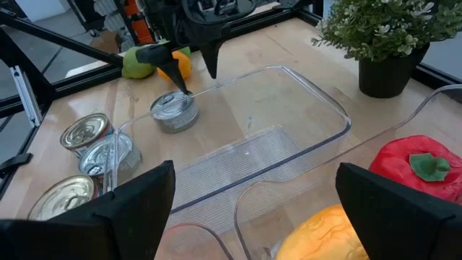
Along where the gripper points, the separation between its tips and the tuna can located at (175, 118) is 0.297 meters.
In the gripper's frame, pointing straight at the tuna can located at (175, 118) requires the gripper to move down.
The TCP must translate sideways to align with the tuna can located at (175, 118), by 0.110 meters to the left.
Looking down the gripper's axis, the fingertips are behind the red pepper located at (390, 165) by 0.083 meters.
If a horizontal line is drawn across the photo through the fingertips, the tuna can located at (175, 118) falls above it.
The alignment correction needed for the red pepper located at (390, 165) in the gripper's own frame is 0.127 meters to the right and 0.043 meters down.
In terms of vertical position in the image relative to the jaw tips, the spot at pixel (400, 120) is further up.
